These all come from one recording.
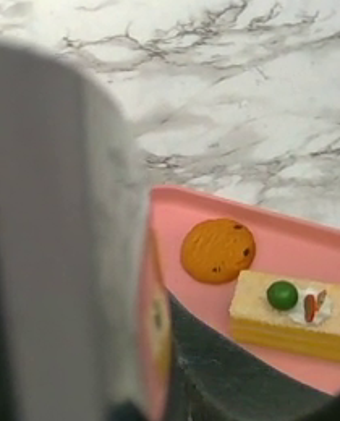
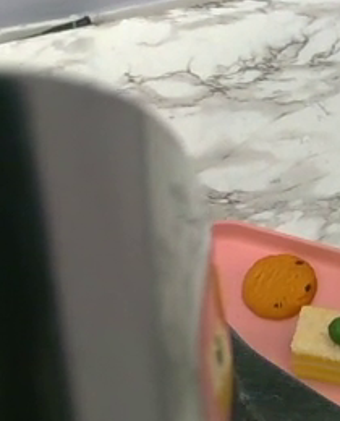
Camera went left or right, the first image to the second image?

left

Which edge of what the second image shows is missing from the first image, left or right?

left

